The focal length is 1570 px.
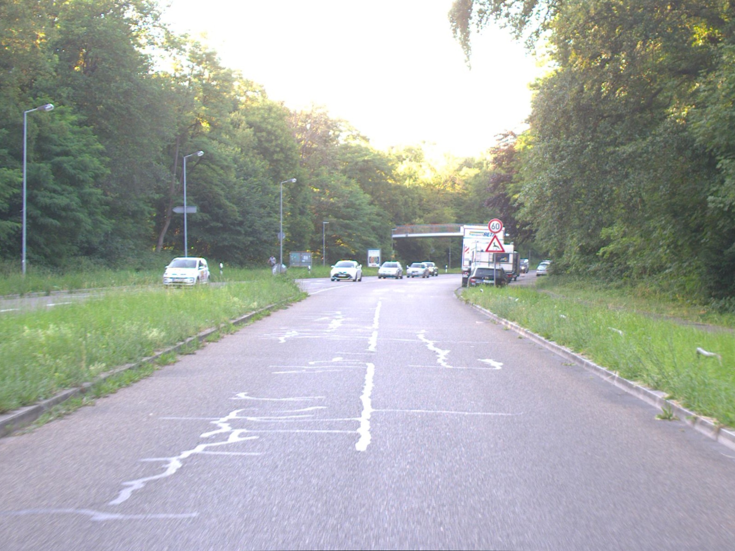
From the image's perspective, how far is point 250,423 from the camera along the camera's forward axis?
557 inches

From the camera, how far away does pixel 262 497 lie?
32.6ft

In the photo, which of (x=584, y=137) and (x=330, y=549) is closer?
(x=330, y=549)

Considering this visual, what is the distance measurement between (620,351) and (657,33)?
60.3ft

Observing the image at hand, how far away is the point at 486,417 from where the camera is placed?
15068 millimetres

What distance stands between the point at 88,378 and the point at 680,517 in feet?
29.9

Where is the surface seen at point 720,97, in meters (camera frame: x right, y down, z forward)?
(8.02, -4.01, 35.69)

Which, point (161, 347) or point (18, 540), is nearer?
point (18, 540)

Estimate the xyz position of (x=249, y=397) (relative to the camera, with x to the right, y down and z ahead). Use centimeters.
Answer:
(-125, 129, 1666)

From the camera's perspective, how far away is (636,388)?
61.9ft

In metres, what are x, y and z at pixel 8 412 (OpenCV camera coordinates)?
(-3.14, 1.19, 13.77)

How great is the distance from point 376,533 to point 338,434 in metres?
4.71

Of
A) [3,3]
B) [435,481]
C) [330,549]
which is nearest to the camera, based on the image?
[330,549]

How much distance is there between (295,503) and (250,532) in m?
1.11

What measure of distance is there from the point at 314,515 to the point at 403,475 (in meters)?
1.88

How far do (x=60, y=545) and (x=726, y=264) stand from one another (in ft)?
117

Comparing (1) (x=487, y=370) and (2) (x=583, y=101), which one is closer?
(1) (x=487, y=370)

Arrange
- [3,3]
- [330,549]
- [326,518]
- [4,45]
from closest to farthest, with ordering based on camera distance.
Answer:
[330,549]
[326,518]
[3,3]
[4,45]

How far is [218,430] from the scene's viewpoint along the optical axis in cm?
1360

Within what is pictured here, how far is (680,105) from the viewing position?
42.8 metres

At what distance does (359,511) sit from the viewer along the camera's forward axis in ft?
30.6

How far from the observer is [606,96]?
41.2 m

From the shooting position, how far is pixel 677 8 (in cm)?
3952
